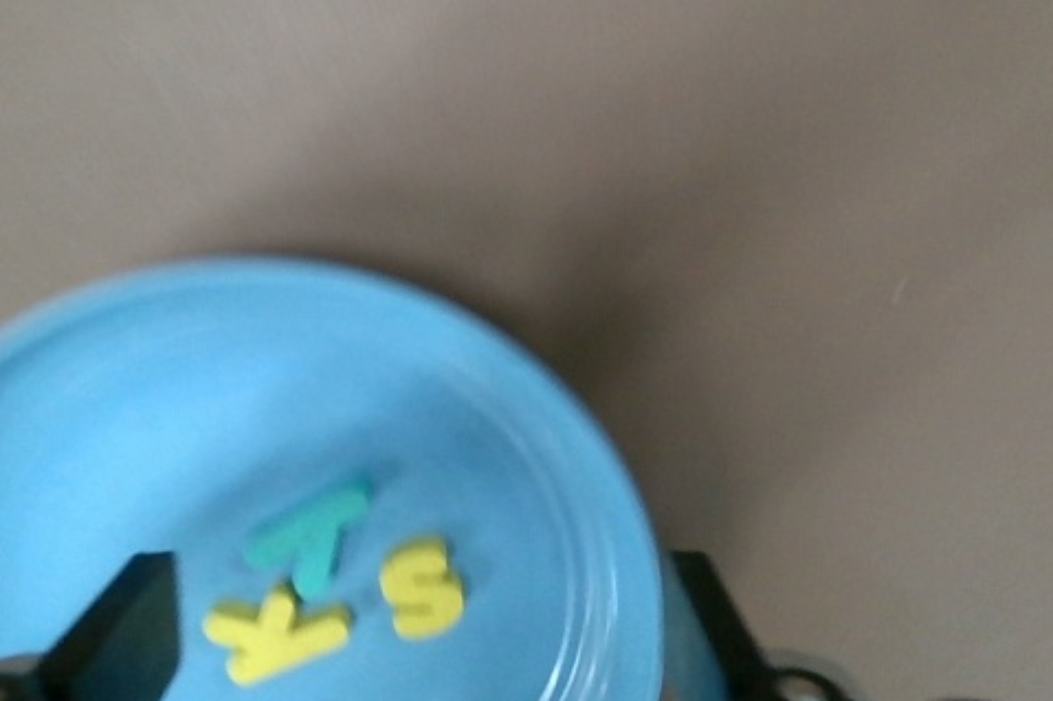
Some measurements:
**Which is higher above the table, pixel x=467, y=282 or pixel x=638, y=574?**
pixel x=638, y=574

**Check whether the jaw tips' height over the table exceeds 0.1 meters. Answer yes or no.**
no

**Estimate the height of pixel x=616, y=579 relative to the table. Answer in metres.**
~0.017 meters

